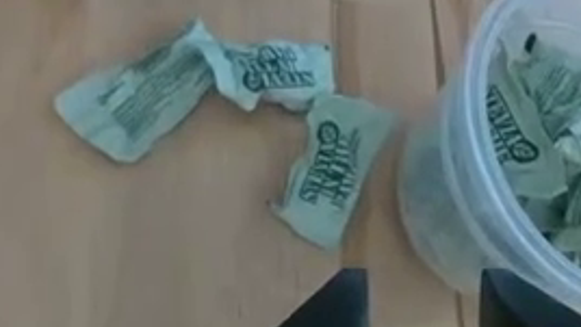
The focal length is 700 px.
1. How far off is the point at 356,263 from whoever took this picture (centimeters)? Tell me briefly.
Looks like 24.6 cm.
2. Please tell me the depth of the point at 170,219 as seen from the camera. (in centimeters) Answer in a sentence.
The camera is 23.5 cm from the point at 170,219.
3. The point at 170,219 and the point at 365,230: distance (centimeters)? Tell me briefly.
Just about 6.7 cm.
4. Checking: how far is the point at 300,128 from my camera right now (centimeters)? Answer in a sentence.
The camera is 25.6 cm from the point at 300,128.
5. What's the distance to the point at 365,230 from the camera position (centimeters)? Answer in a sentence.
I'd estimate 25.1 cm.
